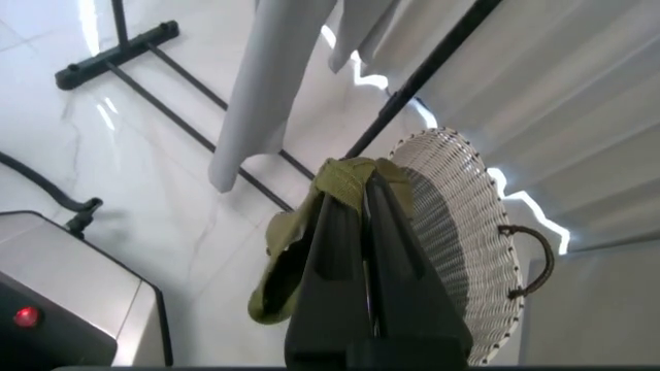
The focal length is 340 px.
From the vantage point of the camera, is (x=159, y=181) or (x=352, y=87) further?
(x=352, y=87)

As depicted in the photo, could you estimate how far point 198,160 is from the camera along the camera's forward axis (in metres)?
0.946

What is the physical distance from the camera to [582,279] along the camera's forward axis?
43.81 inches

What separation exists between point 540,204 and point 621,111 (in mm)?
490

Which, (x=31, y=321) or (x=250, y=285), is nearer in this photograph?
(x=31, y=321)

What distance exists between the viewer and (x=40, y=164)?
791mm

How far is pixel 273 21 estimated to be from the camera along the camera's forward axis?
16.68 inches

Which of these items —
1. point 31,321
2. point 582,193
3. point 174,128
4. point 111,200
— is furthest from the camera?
point 582,193

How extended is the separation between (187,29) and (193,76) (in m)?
0.216

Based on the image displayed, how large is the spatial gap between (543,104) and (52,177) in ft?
4.817

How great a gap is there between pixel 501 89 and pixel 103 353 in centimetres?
131.3

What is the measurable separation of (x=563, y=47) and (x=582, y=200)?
24.95 inches

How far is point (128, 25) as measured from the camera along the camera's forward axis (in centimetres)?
104.4

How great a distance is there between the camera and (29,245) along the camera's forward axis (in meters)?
0.508

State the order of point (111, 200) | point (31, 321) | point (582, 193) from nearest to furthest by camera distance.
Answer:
point (31, 321) → point (111, 200) → point (582, 193)

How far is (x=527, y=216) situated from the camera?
142.2 cm

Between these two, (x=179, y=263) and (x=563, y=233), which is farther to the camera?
(x=563, y=233)

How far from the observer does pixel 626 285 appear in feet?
3.254

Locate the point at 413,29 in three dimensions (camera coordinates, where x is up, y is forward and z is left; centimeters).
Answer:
(54.2, 116.2, -30.2)

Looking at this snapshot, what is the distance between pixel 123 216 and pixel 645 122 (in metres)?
1.527

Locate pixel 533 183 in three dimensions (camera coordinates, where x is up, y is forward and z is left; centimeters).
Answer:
(-0.1, 135.0, -84.8)

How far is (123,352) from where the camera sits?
484 millimetres

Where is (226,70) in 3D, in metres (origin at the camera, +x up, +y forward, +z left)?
(0.381, 1.116, 0.338)
